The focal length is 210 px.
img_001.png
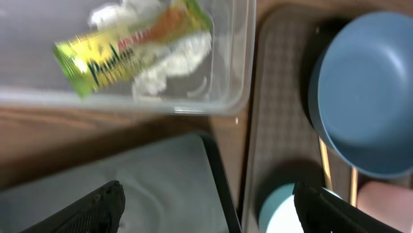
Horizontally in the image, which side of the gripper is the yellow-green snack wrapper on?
left
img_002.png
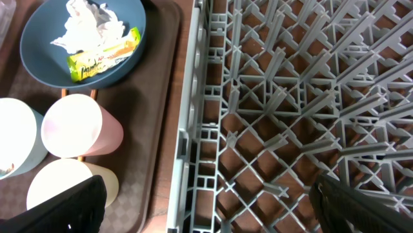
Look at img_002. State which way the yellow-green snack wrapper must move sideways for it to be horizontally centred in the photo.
right
